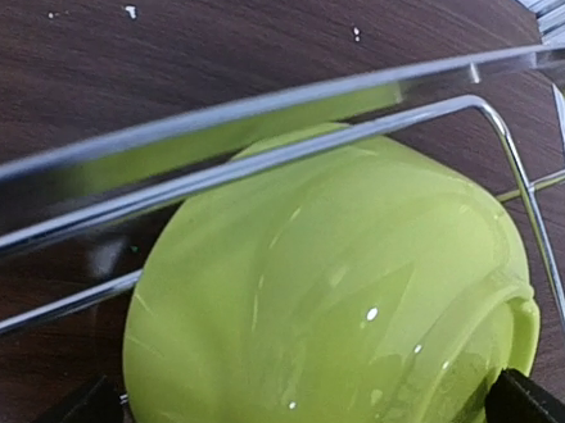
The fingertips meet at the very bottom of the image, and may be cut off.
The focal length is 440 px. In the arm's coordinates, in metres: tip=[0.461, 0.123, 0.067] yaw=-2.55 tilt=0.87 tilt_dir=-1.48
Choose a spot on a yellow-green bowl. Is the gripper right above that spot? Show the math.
Yellow-green bowl: pixel (331, 291)
Where the gripper would land: (305, 405)
Gap right in the picture ≈ -0.012 m, after correcting for the viewing angle (in raw pixels, the point is right of the landing spot)
Gap up in the picture ≈ 0.026 m
Picture right, in the arm's axes = (cos(yaw), sin(yaw)) = (cos(-2.55), sin(-2.55)) = (-0.830, -0.558)
Picture up, in the arm's axes = (-sin(yaw), cos(yaw)) = (0.558, -0.830)
Move = gap right × picture right + gap up × picture up = -0.012 × (-0.830, -0.558) + 0.026 × (0.558, -0.830) = (0.024, -0.015) m
Goal = tip + move = (0.461, 0.123) + (0.024, -0.015) = (0.485, 0.108) m
Distance to move = √(0.024² + (-0.015)²) = 0.028 m
Lined up (within 0.02 m)? 0.028 ≥ 0.02, so no
